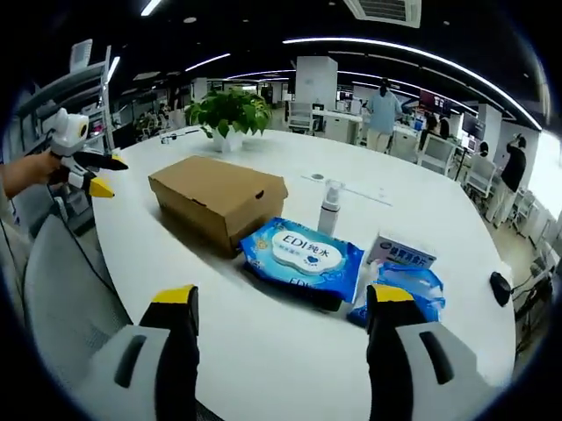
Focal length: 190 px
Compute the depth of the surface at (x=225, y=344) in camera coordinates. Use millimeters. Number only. 176
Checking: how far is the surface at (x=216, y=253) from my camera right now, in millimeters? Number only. 304
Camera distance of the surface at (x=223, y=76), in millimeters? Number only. 5248
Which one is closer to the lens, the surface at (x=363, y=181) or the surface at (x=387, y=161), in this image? surface at (x=363, y=181)
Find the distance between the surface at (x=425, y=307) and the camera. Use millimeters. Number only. 153
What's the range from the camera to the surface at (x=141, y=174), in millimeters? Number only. 616
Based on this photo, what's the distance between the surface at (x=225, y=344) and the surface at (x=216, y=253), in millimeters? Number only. 162
